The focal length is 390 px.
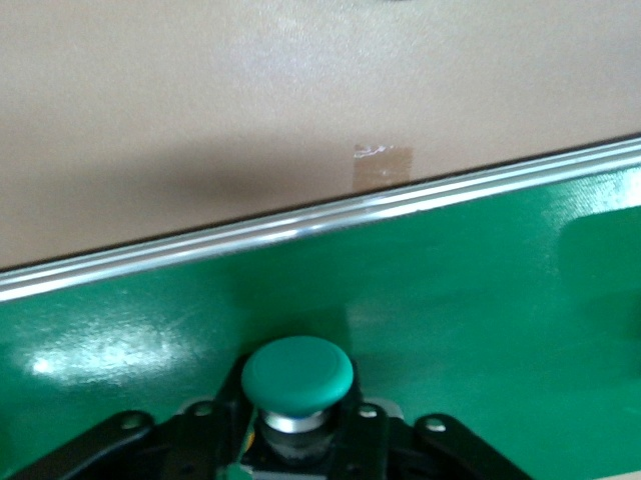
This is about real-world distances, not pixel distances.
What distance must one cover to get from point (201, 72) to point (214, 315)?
0.110 meters

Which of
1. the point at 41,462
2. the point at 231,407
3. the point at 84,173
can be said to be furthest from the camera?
the point at 84,173

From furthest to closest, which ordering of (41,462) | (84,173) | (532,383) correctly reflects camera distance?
(84,173), (532,383), (41,462)

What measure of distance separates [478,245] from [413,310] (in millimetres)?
34

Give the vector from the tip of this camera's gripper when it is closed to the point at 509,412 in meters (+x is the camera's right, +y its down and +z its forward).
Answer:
(0.091, 0.014, 0.001)

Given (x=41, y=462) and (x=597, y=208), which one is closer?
(x=41, y=462)

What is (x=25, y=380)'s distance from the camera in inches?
5.83

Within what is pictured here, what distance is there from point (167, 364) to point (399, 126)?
148mm

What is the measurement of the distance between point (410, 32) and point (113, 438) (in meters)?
0.190

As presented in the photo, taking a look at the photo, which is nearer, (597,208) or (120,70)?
(597,208)

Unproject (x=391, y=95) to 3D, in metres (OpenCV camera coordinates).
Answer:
(0.032, -0.069, 0.184)

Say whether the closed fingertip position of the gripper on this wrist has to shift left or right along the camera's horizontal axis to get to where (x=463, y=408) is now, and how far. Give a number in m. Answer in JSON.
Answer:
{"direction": "right", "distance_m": 0.070}

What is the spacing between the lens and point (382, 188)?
0.199 metres

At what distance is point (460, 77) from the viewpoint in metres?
0.183

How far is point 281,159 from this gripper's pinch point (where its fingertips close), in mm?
104

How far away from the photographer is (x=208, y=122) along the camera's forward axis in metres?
0.182

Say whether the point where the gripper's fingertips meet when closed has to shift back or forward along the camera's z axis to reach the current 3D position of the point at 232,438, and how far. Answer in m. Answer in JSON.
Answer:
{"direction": "back", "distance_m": 0.038}

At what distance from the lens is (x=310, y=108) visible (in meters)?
0.183

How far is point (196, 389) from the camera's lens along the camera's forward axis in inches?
6.07

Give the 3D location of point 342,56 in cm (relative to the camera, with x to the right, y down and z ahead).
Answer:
(0.9, -8.5, 17.6)

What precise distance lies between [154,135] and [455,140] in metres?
0.146

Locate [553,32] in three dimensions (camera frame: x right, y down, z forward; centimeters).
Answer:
(10.7, -9.8, 17.9)

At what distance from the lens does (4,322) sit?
0.459 ft

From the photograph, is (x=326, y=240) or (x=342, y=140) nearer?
(x=326, y=240)

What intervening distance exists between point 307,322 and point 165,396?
0.216 feet

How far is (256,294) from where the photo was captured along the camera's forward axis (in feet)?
0.467

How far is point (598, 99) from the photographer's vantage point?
0.625 ft
